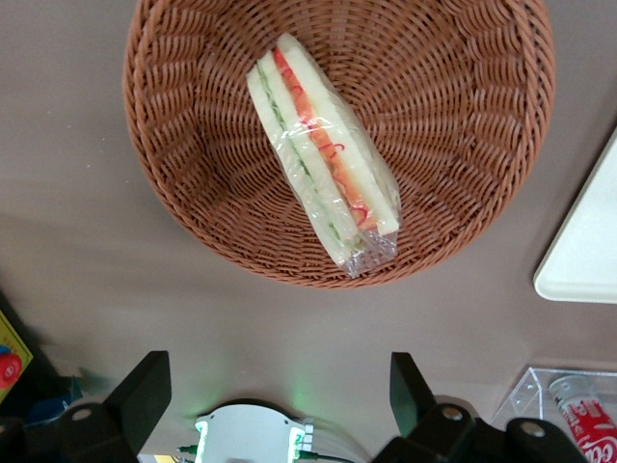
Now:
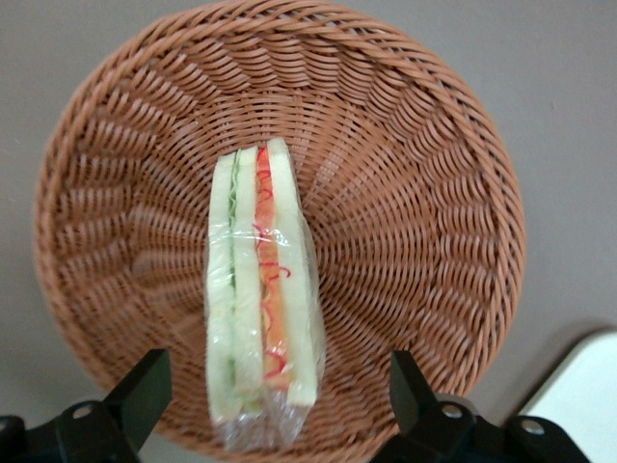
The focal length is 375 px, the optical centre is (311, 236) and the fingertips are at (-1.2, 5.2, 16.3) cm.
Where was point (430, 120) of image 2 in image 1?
out of view
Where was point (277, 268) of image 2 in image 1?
[332, 147]
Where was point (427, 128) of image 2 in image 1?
out of view
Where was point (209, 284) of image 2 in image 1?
[290, 180]
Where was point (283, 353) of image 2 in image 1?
[363, 205]
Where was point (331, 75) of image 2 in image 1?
out of view
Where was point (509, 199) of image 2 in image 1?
out of view
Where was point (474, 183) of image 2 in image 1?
out of view
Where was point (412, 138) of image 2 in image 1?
out of view
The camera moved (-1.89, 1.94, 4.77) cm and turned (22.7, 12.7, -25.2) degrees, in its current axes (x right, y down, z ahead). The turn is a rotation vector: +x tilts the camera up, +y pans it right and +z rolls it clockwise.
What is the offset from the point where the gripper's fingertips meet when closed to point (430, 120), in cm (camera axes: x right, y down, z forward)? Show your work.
Same point in image 1: out of view, so can't triangulate
Depth by eye ~ 21.0 cm
Right of the camera = (x - centre x) * depth / focal length = (430 - 311) * 21.0 / 375 = 6.7 cm
Down from the camera = (y - centre y) * depth / focal length = (120 - 236) * 21.0 / 375 = -6.5 cm
From the fingertips = (right, down, depth) - fingertips = (6.7, -6.5, 21.0) - (-1.2, 5.2, 16.3) = (7.9, -11.7, 4.7) cm
If I closed now, would that point be between the fingertips? no
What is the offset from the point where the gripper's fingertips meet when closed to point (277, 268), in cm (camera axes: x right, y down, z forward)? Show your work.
Same point in image 1: (332, 147)
Lens distortion: small
Corrected for the turn = (332, 147) rotated by (-22.7, -12.7, 25.2) degrees = (253, 292)
Disparity in x = 253 - 277 = -24 px
Pixels from centre = 253 - 311 = -58 px
Depth = (focal length * move right - pixels from centre * move ahead) / disparity = (375 * (-1.89) - (-58) * 4.77) / (-24) = (-708.75 - (-276.66)) / (-24) = -432.09 / (-24) = 18.0 cm
Right of the camera = (x - centre x) * depth / focal length = (277 - 311) * 18.0 / 375 = -1.6 cm
Down from the camera = (y - centre y) * depth / focal length = (268 - 236) * 18.0 / 375 = 1.5 cm
From the fingertips = (right, down, depth) - fingertips = (-1.6, 1.5, 18.0) - (-1.2, 5.2, 16.3) = (-0.4, -3.7, 1.7) cm
If I closed now, would that point be between the fingertips? no
